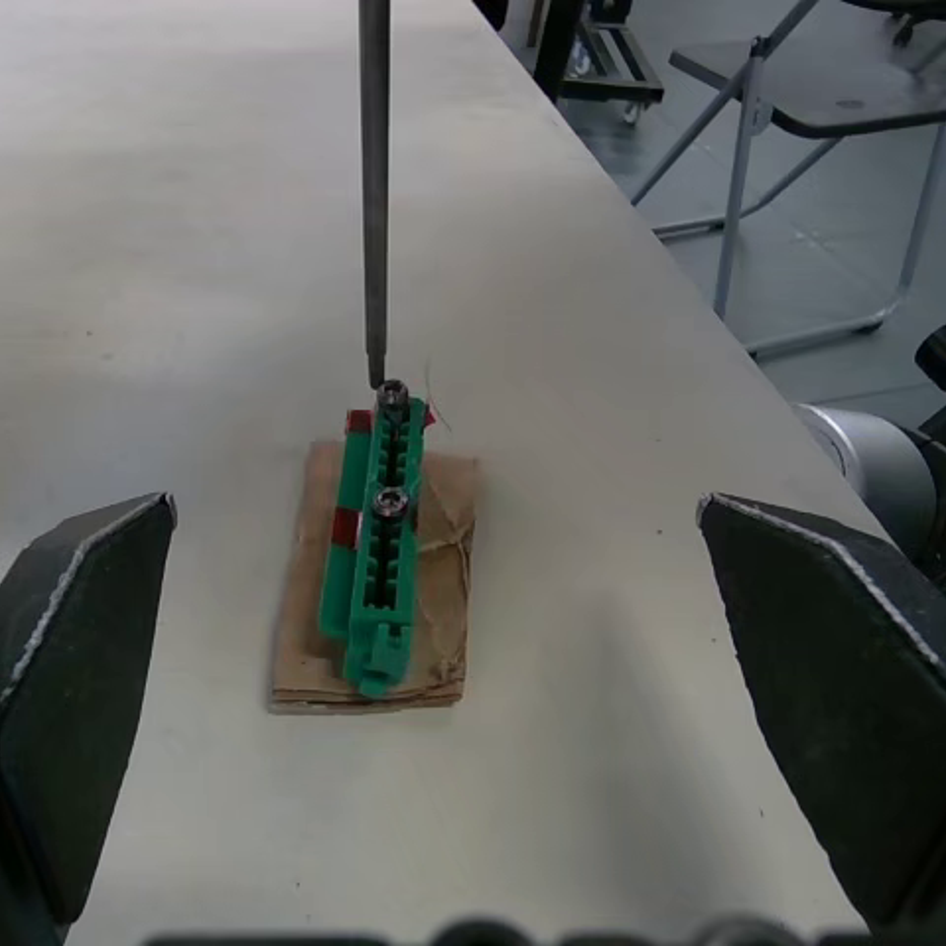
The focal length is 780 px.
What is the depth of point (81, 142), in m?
0.21
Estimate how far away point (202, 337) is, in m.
0.15
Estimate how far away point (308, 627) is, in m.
0.11
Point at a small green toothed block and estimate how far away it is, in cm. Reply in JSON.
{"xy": [371, 560], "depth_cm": 10.5}
